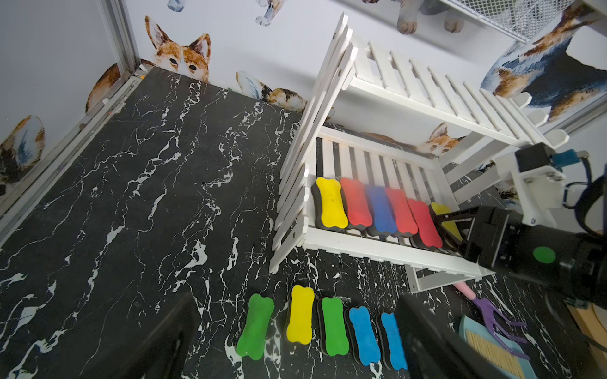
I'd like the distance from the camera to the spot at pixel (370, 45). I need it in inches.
Roughly 10.0 in
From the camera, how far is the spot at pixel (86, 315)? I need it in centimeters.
Roughly 26.4 cm
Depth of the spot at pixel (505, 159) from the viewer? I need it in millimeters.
Roughly 277 mm
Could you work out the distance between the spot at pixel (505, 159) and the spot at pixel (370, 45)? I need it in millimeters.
Roughly 226 mm
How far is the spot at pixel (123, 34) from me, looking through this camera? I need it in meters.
Roughly 0.490 m
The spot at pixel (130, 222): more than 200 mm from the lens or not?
Yes
